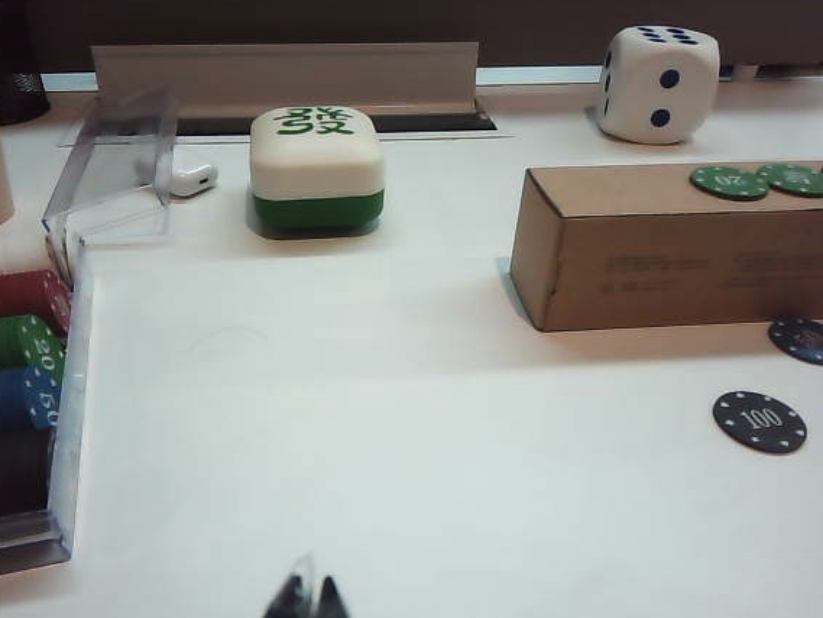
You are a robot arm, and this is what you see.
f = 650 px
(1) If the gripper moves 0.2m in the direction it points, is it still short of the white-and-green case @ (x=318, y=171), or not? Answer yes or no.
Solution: Yes.
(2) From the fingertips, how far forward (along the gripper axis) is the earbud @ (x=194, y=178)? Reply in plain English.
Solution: Approx. 0.411m.
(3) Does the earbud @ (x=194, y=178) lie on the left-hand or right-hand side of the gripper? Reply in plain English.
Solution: Pretty sure it's left.
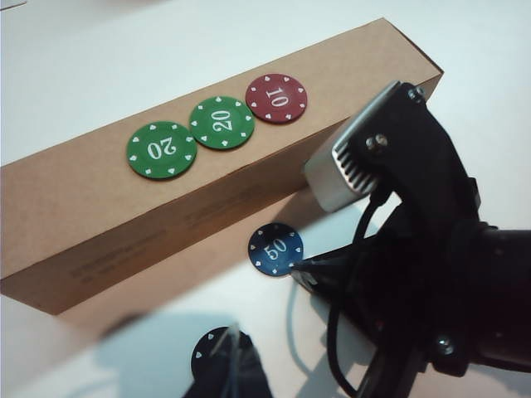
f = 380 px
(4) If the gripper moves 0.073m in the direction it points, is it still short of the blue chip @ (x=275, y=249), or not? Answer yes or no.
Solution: Yes.
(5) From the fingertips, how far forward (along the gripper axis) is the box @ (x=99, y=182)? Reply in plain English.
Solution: Approx. 0.119m.
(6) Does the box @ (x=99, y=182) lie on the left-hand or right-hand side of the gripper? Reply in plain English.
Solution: Pretty sure it's left.
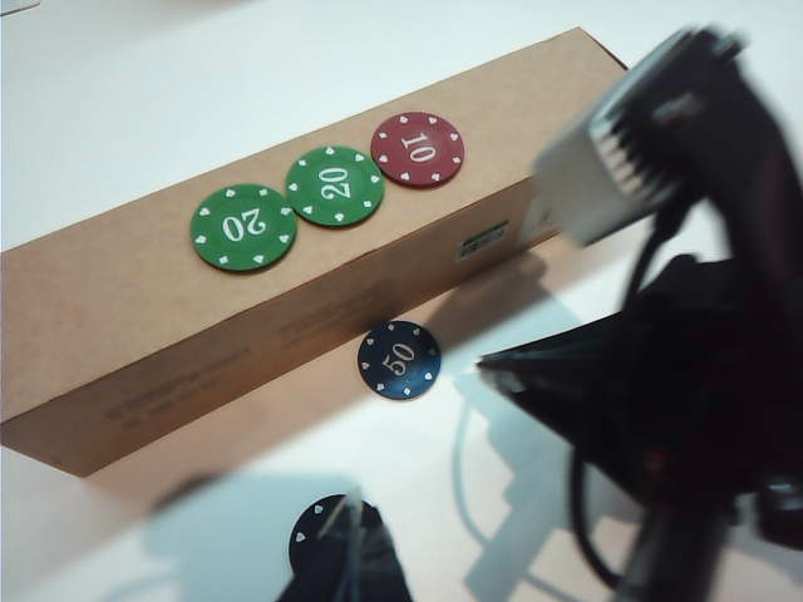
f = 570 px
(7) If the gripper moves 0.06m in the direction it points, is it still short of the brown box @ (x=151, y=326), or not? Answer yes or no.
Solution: Yes.
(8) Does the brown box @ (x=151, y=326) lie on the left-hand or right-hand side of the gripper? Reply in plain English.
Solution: Pretty sure it's left.
